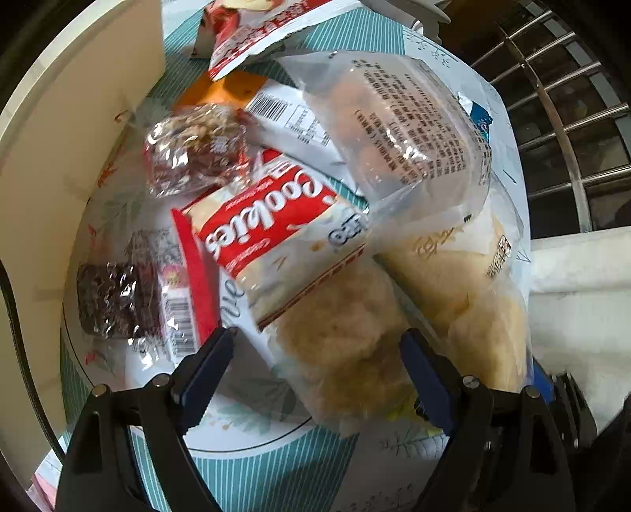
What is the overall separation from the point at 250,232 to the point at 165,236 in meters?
0.047

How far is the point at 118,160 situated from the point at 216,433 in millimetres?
166

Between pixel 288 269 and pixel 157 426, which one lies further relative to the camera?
pixel 288 269

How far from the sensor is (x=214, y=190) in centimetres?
10.9

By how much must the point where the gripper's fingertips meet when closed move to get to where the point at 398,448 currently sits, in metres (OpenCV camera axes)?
(0.062, 0.097, 0.002)

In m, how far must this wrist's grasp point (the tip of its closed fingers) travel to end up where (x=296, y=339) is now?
0.028

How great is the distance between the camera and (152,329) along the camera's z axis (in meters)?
0.100

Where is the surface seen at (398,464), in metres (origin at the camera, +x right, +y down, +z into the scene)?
(0.065, 0.152, 0.133)

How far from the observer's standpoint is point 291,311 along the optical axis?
0.339 feet

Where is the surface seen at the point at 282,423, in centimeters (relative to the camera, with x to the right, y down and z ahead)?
(-1.7, 8.7, 11.4)

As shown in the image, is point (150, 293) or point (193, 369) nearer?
point (193, 369)

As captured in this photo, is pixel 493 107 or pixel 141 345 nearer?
pixel 141 345

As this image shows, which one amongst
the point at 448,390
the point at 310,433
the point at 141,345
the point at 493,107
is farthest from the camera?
the point at 493,107

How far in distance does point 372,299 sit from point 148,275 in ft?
0.363

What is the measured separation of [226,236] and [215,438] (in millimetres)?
111

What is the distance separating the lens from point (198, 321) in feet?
0.347

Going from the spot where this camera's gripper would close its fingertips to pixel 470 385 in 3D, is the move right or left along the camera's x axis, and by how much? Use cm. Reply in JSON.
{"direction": "right", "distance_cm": 5.4}

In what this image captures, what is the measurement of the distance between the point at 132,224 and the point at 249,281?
0.074m

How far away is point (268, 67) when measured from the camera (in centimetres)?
12.1

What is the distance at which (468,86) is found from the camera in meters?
0.179

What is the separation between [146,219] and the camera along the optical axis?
0.336ft

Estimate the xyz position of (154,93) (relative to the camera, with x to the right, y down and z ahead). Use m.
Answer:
(-0.104, -0.113, 0.101)

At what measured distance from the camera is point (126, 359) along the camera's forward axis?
9.4cm

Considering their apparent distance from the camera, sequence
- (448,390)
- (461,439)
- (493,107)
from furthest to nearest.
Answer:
(493,107) → (448,390) → (461,439)

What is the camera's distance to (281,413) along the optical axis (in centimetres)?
11.4

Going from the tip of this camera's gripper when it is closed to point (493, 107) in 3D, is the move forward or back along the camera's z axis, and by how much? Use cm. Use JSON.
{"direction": "forward", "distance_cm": 6.1}

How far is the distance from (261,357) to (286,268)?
0.048m
